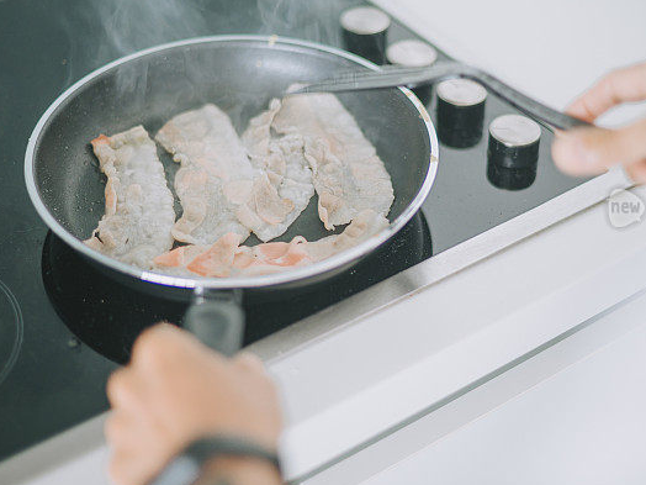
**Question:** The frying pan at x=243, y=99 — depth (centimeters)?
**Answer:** Somewhere near 89 centimeters.

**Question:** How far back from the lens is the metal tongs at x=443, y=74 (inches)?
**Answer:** That's 31 inches.

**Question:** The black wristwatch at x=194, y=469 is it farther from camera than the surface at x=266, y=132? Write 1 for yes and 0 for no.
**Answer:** 0

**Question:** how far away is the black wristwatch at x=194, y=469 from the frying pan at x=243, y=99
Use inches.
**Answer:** Somewhere around 16 inches.

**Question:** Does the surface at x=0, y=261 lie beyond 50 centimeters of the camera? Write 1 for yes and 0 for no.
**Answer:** 1

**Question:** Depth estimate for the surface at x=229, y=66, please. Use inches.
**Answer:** Roughly 35 inches.

